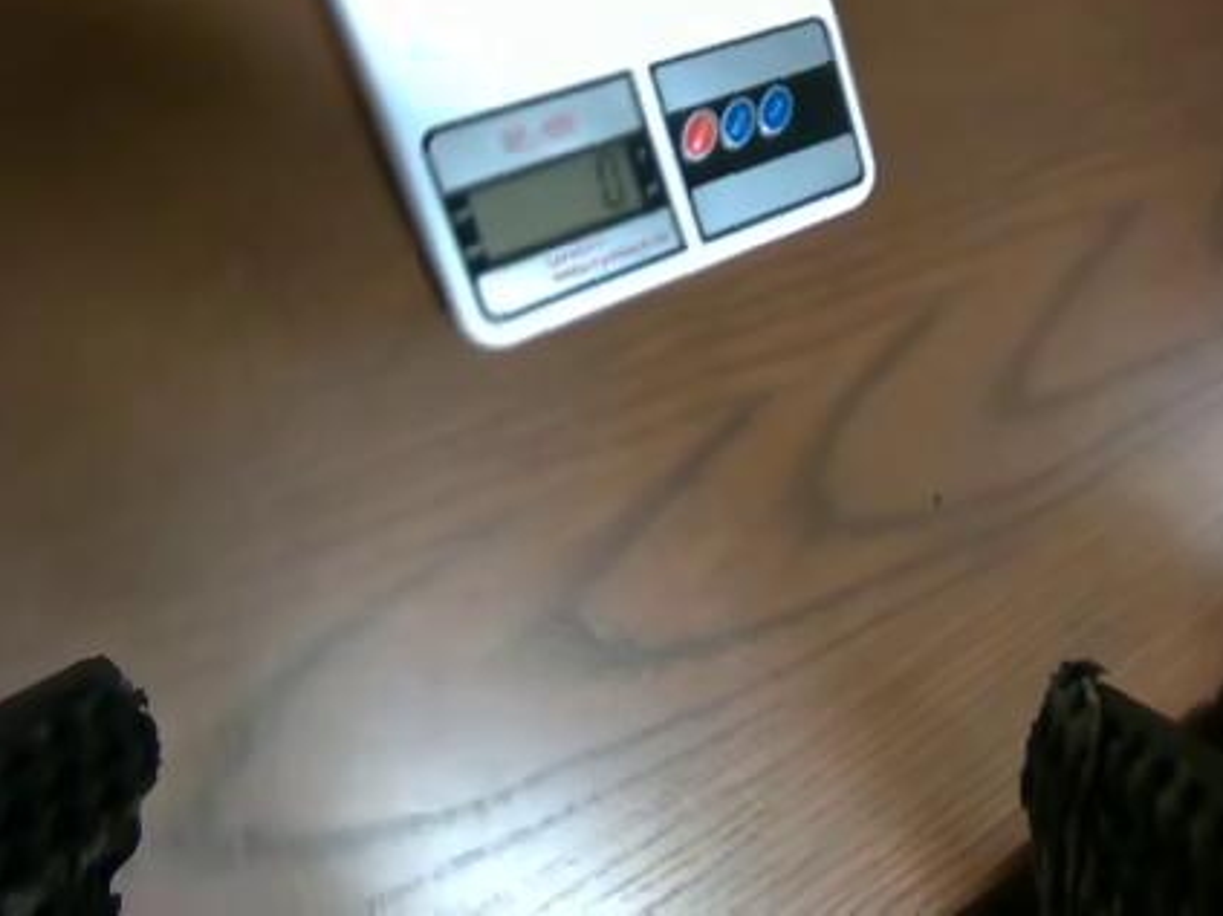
the display at column 579, row 192 width, estimated - 0.8 inches.
depth to the scale - 10.6 inches.
